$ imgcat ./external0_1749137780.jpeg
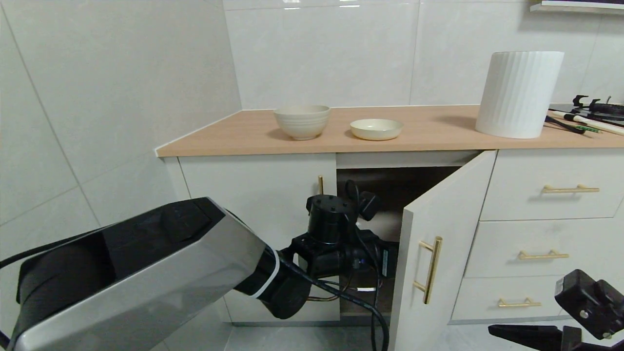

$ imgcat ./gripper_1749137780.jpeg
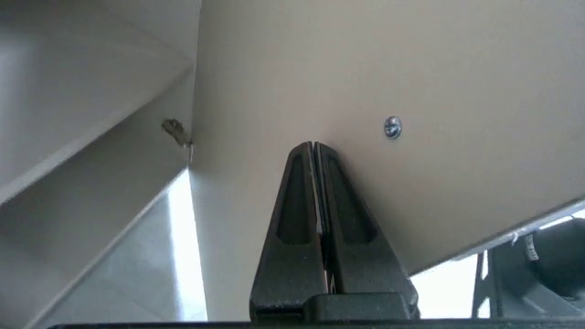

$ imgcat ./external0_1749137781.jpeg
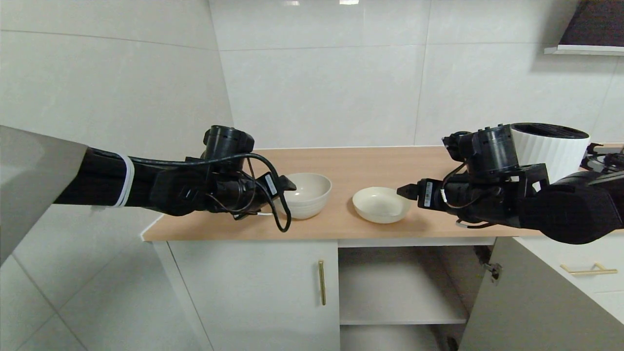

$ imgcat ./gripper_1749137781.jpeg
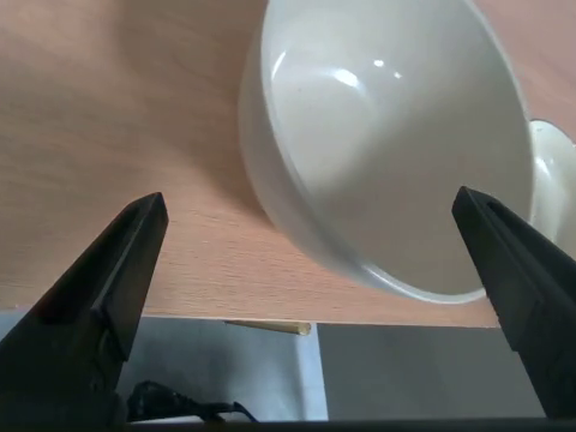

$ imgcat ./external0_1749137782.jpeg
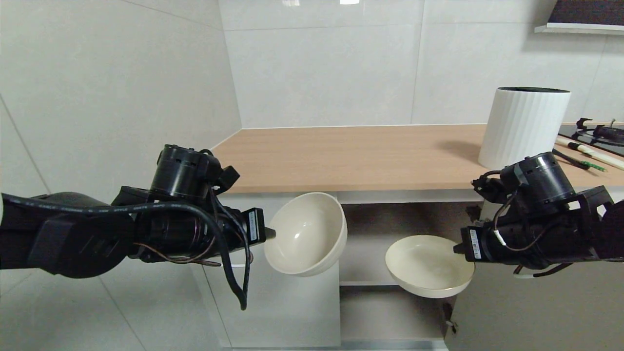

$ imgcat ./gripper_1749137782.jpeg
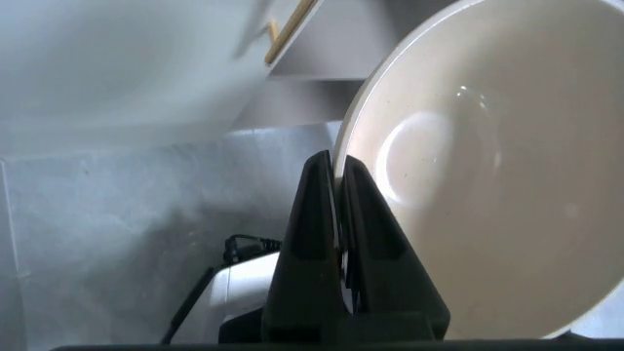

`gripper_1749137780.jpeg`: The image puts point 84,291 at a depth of 59.4 cm.
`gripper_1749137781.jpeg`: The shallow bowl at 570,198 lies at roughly 32.0 cm from the camera.
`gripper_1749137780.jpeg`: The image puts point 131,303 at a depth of 61.3 cm.
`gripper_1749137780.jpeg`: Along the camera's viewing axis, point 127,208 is 55.7 cm out.
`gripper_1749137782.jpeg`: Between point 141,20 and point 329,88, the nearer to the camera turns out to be point 141,20.
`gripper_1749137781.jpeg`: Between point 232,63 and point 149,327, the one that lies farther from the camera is point 149,327.
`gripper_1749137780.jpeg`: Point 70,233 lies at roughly 49.8 cm from the camera.
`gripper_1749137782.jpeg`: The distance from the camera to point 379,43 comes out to 59.3 cm.
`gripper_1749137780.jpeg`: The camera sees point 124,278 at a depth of 63.0 cm.
